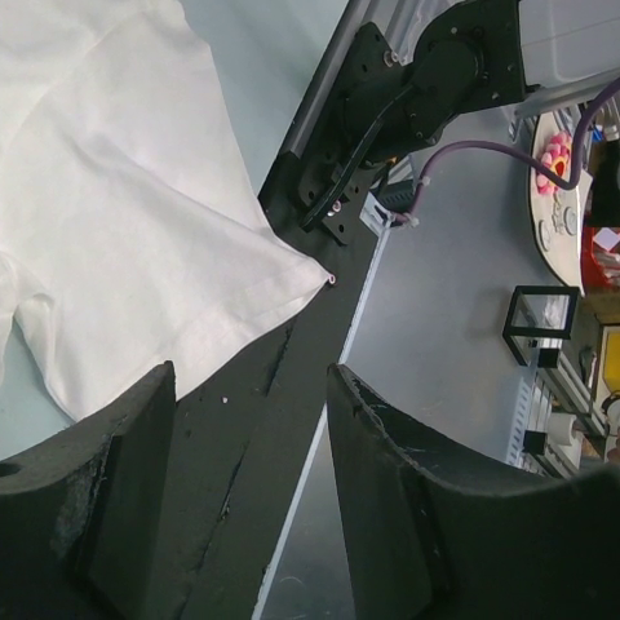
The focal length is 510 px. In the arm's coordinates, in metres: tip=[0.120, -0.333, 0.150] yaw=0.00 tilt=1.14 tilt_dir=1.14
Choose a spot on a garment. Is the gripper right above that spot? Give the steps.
Garment: at (39, 160)
Where the gripper would land: (67, 368)
Error right in the picture ≈ -0.018 m
Error up in the picture ≈ 0.102 m
Picture right, in the arm's axes = (cos(yaw), sin(yaw)) = (cos(0.00), sin(0.00)) = (1.000, 0.000)
Picture up, in the arm's axes = (-sin(yaw), cos(yaw)) = (0.000, 1.000)
Move = error right × picture right + error up × picture up = -0.018 × (1.000, 0.000) + 0.102 × (0.000, 1.000) = (-0.018, 0.102) m
New position = tip + move = (0.120, -0.333) + (-0.018, 0.102) = (0.102, -0.231) m
Length of the move = √((-0.018)² + 0.102²) = 0.104 m
Lined up (within 0.02 m)? 0.104 ≥ 0.02, so no
